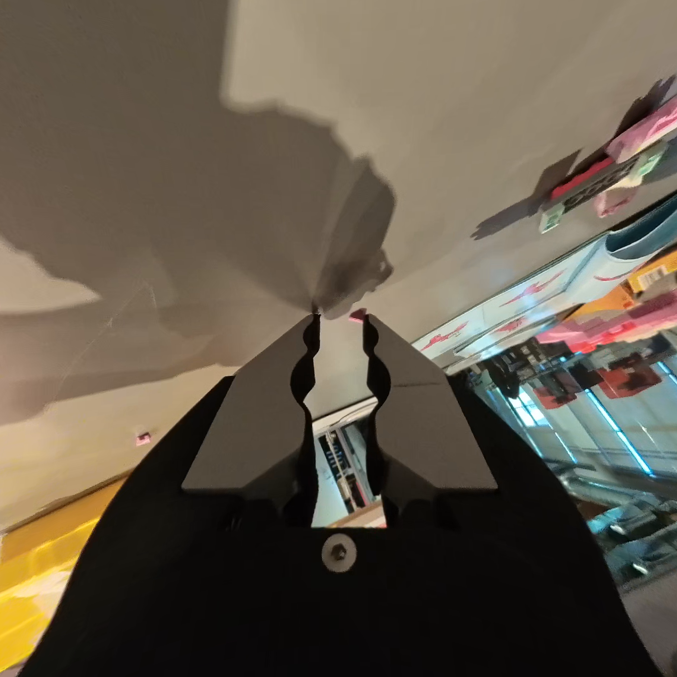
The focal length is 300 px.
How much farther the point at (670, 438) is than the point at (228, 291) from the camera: 364cm.
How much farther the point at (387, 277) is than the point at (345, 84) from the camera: 9cm.
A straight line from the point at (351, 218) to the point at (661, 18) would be 10cm long.
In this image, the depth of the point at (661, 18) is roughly 9cm.
